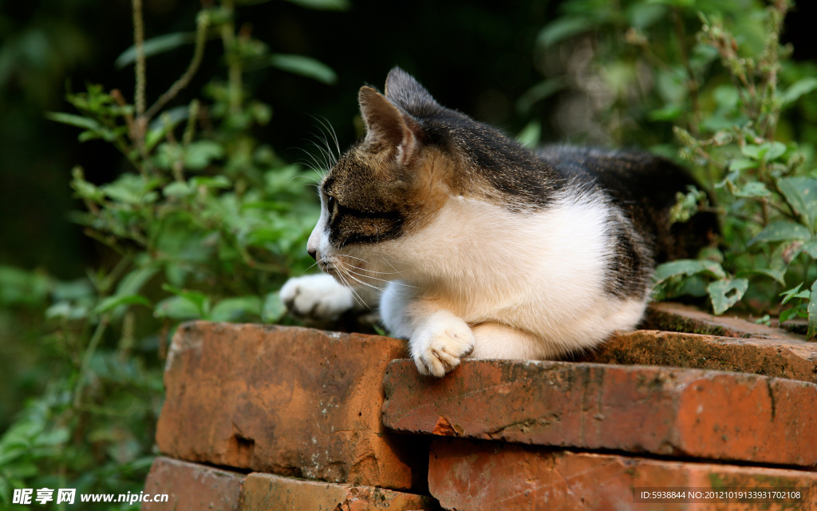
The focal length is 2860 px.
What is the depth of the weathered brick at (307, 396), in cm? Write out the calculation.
Edge pixels: (161, 410), (427, 441)
Real size ≈ 22.9 cm
Size in the image = √((427 - 161)² + (441 - 410)²) = 268 px
Distance = focal length · real size / size in the image = 2860 · 22.9 / 268 = 244.4 cm
